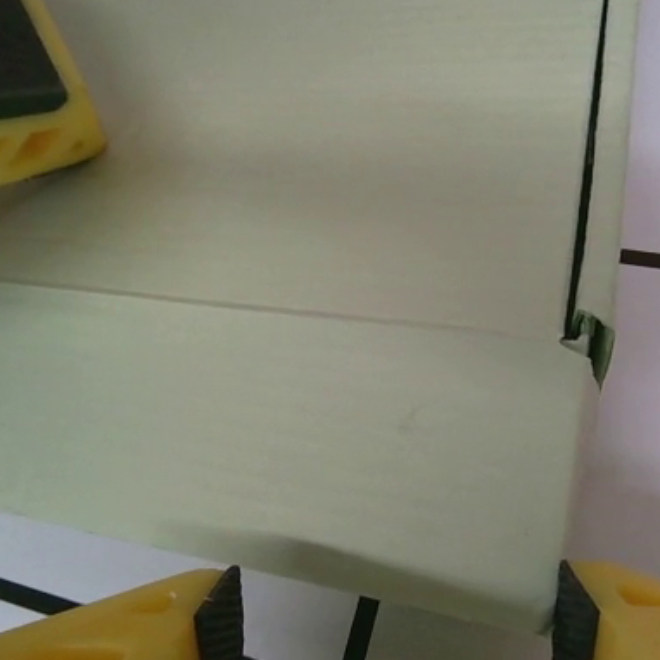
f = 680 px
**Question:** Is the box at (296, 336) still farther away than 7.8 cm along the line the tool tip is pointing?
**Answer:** No.

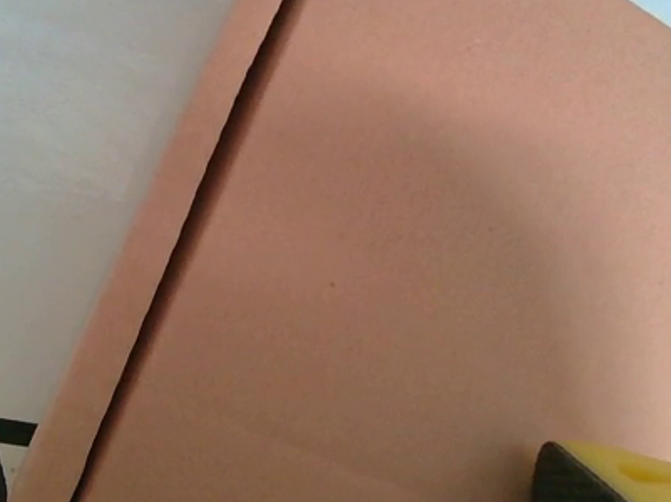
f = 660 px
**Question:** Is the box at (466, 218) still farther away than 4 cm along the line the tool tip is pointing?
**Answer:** No.

